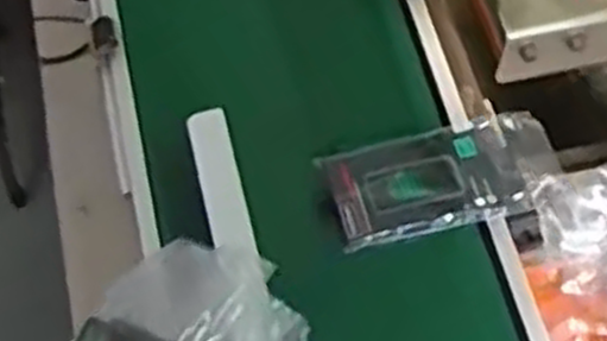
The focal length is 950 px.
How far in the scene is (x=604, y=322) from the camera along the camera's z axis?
31.81 inches

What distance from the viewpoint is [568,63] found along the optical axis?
0.661 metres

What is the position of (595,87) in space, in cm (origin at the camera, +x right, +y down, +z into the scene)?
(35.9, -10.2, 115.1)

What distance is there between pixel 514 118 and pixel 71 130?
0.414 metres

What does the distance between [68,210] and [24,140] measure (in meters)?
0.670

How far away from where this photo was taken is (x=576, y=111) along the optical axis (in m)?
1.166

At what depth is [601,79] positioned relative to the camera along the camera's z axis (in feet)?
3.761

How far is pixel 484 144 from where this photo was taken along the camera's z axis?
0.801m

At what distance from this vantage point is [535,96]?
117.8cm

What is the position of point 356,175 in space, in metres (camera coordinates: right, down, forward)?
(0.044, 0.004, 0.782)

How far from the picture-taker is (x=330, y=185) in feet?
2.576

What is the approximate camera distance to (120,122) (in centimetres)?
83.3

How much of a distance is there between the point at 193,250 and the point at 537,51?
27.8 centimetres

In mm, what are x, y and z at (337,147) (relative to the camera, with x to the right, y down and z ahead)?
(29, -19, 802)

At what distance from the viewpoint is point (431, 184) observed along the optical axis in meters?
0.780
